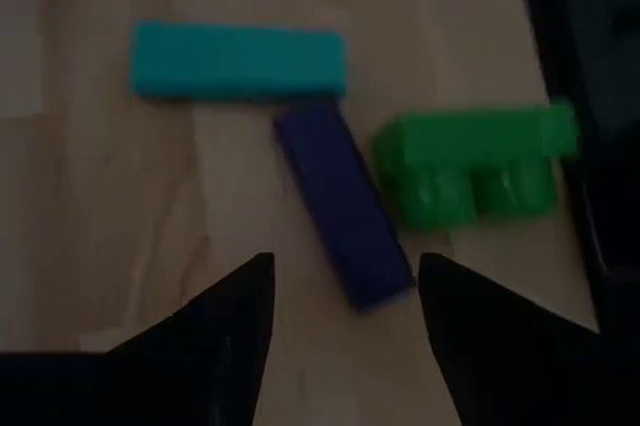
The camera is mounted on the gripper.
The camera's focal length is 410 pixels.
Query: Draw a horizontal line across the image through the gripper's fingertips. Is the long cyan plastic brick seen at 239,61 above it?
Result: yes
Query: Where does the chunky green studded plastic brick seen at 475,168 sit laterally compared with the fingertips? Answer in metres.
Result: right by 0.044 m
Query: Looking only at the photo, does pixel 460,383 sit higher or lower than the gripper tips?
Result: lower
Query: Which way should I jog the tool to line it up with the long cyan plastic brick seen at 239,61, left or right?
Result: left
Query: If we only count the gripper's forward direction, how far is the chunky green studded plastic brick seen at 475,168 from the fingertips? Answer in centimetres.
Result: about 3.7 cm
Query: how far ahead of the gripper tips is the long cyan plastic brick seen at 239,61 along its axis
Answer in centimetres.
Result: about 5.6 cm
